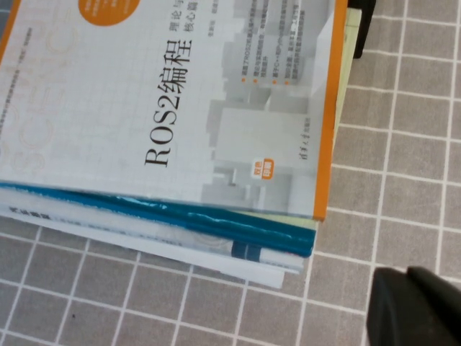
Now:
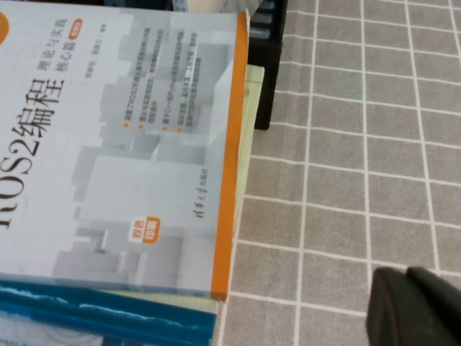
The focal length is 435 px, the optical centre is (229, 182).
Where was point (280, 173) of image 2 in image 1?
[369, 102]
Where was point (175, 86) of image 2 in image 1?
[282, 41]
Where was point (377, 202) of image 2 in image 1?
[459, 129]
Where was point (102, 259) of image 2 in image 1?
[234, 190]
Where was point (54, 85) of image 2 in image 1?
[184, 45]
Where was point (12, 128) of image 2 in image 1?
[158, 86]
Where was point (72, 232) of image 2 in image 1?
[211, 170]
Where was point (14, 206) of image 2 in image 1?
[168, 150]
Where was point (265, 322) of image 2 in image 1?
[350, 230]
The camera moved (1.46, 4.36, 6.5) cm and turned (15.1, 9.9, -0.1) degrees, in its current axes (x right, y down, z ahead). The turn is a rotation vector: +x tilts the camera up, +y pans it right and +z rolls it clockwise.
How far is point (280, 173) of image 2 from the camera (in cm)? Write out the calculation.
In image 1: (369, 102)
Lens distortion: small
Corrected for the turn = (369, 102) rotated by (-15.1, -9.9, 0.1) degrees = (288, 219)
Disparity in y = 219 - 173 = 46 px
Pixels from centre = 219 - 182 = 37 px
Depth = (focal length × move down - pixels from centre × move ahead) / disparity = (435 × 4.36 - 37 × 6.5) / 46 = (1896.6 - 240.5) / 46 = 1656.1 / 46 = 36.0 cm
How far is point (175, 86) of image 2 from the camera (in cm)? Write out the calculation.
In image 1: (282, 41)
Lens distortion: small
Corrected for the turn = (282, 41) rotated by (-15.1, -9.9, 0.1) degrees = (206, 161)
Disparity in y = 161 - 86 = 75 px
Pixels from centre = 161 - 182 = -21 px
Depth = (focal length × move down - pixels from centre × move ahead) / disparity = (435 × 4.36 - (-21) × 6.5) / 75 = (1896.6 - (-136.5)) / 75 = 2033.1 / 75 = 27.1 cm
